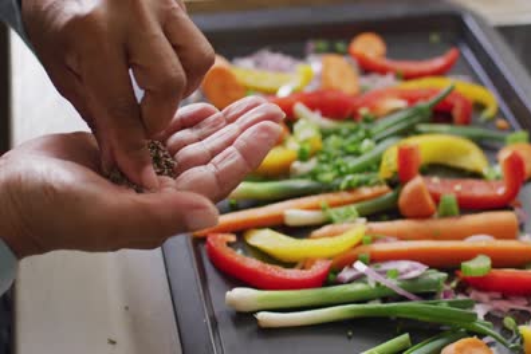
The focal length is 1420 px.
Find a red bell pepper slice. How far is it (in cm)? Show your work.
Location: (262, 268)
Edge pixels: (207, 252), (322, 283)
Apparent span = √((322 − 207)² + (283 − 252)²) = 119 px
True span ≈ 7.4 cm
Distance = focal length × true span ÷ apparent span = 1420 × 7.4 ÷ 119 = 88.3 cm
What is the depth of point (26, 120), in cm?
96.4
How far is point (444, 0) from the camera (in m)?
1.183
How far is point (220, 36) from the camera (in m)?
1.115
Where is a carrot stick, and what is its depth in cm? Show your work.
Location: (439, 228)
Edge pixels: (310, 236), (516, 225)
Apparent span = √((516 − 310)² + (236 − 225)²) = 206 px
True span ≈ 13.6 cm
Distance = focal length × true span ÷ apparent span = 1420 × 13.6 ÷ 206 = 93.7 cm
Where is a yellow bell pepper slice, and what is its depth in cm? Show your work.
Location: (303, 244)
Edge pixels: (250, 244), (361, 240)
Apparent span = √((361 − 250)² + (244 − 240)²) = 111 px
True span ≈ 7.1 cm
Distance = focal length × true span ÷ apparent span = 1420 × 7.1 ÷ 111 = 90.8 cm
